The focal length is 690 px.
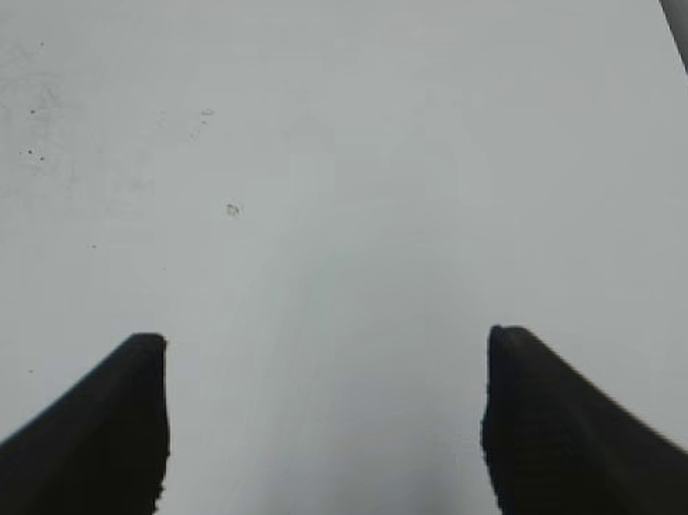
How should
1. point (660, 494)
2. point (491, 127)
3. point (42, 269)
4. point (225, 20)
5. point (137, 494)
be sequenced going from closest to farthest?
point (660, 494) → point (137, 494) → point (42, 269) → point (491, 127) → point (225, 20)

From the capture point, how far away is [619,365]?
0.368 m

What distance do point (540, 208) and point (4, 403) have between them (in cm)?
31.2

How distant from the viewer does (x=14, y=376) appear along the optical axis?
0.337 metres

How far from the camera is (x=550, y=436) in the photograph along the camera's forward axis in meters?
0.093

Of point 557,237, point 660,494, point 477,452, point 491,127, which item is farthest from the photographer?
point 491,127

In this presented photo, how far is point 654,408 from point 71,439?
0.336 m

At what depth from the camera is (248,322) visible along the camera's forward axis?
14.33 inches

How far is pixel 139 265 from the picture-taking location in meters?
0.379

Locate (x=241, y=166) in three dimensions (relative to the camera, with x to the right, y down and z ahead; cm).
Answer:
(-6.4, -5.6, 42.5)

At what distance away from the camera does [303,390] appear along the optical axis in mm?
346

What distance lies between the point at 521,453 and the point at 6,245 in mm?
348

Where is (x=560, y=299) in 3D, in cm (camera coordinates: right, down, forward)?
(12.1, 2.3, 38.8)

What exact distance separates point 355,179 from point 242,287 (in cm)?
10.3

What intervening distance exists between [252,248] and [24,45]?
23.1 centimetres

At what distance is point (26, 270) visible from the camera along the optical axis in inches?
14.62

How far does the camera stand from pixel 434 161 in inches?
17.31

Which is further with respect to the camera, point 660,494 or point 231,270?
point 231,270

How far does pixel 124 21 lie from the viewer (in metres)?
0.493

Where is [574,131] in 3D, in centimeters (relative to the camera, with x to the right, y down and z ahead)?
(15.5, -8.4, 46.4)

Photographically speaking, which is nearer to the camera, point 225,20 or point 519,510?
point 519,510

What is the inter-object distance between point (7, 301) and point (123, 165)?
0.347ft

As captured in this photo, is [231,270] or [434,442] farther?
[231,270]
